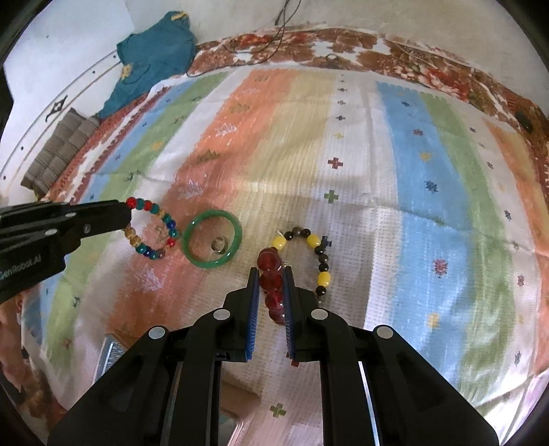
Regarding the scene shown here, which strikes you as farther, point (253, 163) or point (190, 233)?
point (253, 163)

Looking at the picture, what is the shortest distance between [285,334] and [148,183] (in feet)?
0.993

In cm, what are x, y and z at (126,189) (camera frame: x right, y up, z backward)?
(-25.9, 6.1, -30.3)

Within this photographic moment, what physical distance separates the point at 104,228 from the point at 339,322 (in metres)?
0.139

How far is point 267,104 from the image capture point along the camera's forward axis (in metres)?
0.357

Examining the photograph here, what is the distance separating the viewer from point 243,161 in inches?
11.35

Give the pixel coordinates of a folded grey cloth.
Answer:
(58, 151)

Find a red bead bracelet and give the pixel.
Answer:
(272, 285)

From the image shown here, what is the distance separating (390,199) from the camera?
0.736 ft

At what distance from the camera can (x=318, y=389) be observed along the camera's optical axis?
0.142 meters

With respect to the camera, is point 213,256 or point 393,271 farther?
point 213,256

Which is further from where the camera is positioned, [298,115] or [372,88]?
[372,88]

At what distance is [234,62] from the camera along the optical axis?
52.9 cm

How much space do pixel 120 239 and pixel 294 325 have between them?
29.5 centimetres

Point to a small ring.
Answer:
[219, 244]

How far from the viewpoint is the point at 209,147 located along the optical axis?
319 mm

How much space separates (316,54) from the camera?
477 mm

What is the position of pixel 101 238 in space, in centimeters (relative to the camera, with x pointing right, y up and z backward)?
(-28.6, -2.2, -26.2)

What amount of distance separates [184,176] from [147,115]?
1.152ft

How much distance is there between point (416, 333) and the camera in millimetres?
153
